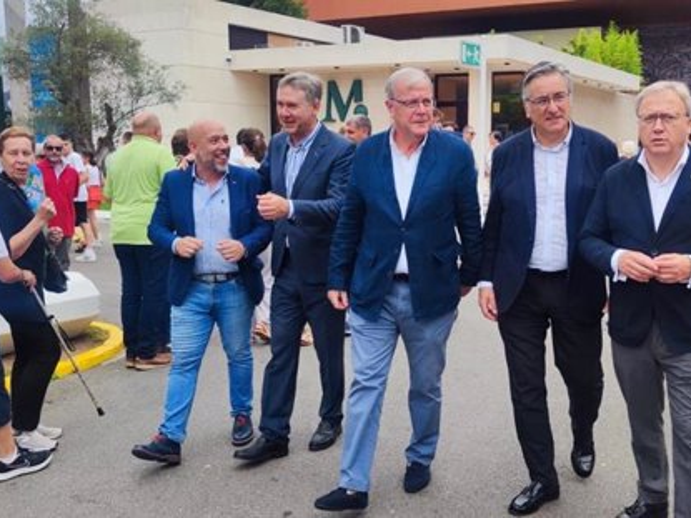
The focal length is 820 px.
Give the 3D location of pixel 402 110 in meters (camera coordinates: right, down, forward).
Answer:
(0.25, -0.65, 3.63)

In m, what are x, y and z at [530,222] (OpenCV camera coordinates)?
(0.82, -0.16, 3.62)

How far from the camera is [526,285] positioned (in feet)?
12.1

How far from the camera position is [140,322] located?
634 cm

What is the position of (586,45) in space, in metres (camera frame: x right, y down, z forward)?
(11.26, -9.95, 37.79)

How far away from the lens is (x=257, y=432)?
4914 millimetres

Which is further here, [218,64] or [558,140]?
[218,64]

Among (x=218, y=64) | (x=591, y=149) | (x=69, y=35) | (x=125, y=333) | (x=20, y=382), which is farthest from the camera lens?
(x=218, y=64)

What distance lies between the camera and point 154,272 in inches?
249

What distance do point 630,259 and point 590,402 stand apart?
115 centimetres

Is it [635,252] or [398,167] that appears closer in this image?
[635,252]

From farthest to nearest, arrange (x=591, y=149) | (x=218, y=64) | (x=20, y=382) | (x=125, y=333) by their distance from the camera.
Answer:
(x=218, y=64)
(x=125, y=333)
(x=20, y=382)
(x=591, y=149)

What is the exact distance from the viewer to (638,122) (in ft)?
10.6

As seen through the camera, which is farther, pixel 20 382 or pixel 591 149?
pixel 20 382

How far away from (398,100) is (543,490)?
1.89m

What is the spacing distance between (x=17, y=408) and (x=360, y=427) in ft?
6.58

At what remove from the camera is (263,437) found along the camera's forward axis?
4427 mm

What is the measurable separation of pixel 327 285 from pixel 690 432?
187 centimetres

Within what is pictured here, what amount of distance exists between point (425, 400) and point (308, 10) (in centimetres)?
4950

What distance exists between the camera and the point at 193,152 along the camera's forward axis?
14.5ft

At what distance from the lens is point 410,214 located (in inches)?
144

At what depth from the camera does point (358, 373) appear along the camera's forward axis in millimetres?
3777

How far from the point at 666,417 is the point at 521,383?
66.1 inches
